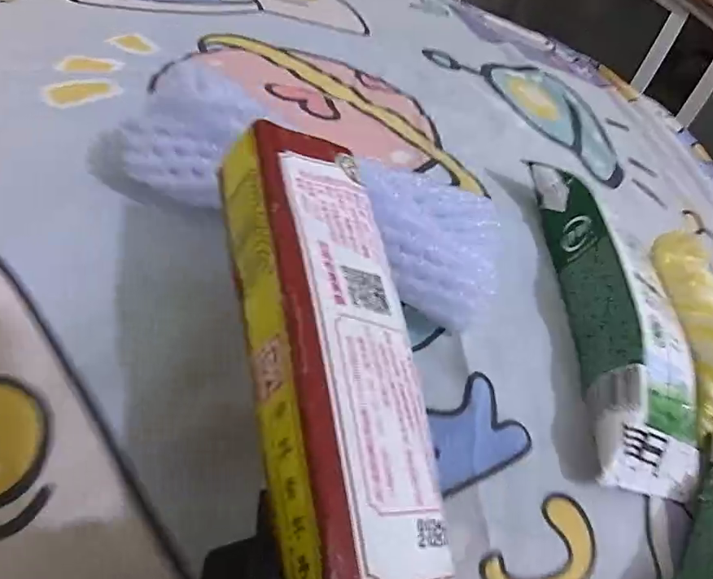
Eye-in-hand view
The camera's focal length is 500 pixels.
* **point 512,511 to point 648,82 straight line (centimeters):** 130.9
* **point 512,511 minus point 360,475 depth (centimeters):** 6.2
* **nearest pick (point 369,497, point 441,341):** point 369,497
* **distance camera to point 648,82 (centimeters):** 105.4
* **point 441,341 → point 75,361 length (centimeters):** 12.8
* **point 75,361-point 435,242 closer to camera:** point 75,361
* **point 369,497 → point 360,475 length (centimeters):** 0.4
